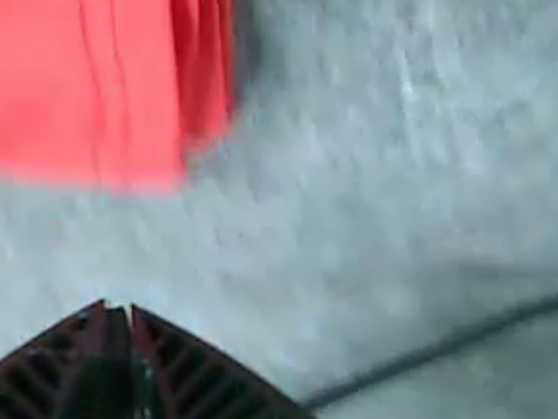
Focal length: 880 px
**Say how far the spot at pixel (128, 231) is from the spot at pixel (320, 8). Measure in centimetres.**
7 centimetres

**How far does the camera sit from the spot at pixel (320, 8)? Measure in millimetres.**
181 millimetres

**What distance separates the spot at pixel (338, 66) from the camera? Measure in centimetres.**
19 centimetres

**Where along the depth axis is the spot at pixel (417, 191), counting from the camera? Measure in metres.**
0.20 metres

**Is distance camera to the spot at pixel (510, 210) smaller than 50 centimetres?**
yes

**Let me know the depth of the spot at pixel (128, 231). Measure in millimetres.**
200 millimetres

